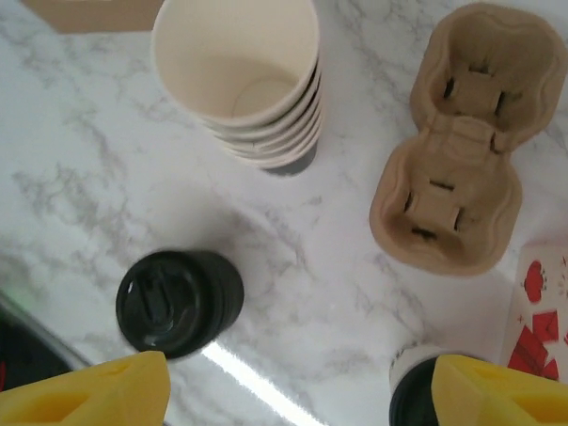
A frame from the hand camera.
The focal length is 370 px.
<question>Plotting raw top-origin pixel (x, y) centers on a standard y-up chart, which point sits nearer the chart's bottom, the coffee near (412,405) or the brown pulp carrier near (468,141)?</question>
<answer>the brown pulp carrier</answer>
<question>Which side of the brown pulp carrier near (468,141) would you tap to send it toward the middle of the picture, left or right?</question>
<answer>right</answer>
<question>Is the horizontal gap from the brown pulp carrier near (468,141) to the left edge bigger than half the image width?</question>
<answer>yes</answer>
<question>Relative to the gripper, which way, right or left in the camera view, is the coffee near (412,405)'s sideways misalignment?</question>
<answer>right</answer>
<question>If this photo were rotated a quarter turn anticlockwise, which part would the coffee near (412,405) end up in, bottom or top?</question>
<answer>top</answer>
